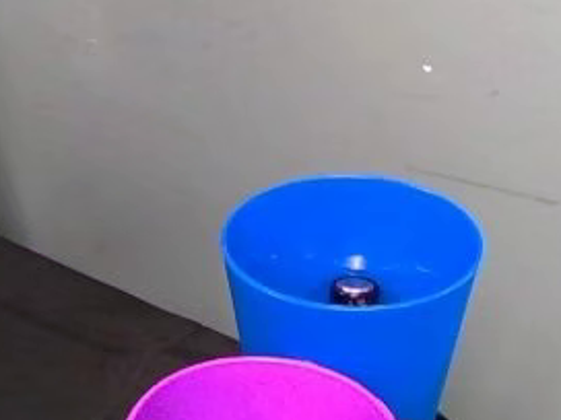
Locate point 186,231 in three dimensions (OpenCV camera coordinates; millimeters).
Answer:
(-103, 23, 880)

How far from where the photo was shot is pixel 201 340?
0.43 m

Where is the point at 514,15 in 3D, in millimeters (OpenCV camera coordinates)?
(161, -136, 578)

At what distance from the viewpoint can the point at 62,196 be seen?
980mm

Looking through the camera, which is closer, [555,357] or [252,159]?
[555,357]

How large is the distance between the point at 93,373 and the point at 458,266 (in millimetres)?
254

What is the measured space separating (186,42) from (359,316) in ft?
1.97

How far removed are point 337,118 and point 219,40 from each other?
12.9cm

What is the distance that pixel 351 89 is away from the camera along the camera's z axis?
677 millimetres

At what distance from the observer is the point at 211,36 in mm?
728

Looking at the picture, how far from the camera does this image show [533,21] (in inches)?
22.58

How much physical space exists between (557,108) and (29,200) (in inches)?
26.63

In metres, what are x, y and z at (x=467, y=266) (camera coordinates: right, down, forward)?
(0.045, 0.014, 0.205)

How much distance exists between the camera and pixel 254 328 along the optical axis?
203 millimetres

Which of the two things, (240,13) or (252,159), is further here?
(252,159)

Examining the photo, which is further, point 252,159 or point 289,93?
point 252,159

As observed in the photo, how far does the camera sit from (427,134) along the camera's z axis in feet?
2.17

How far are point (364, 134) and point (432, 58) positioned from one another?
9.5cm

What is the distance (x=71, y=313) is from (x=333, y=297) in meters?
0.26

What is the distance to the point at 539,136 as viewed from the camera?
61.2cm

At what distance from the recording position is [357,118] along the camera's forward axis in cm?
68.8
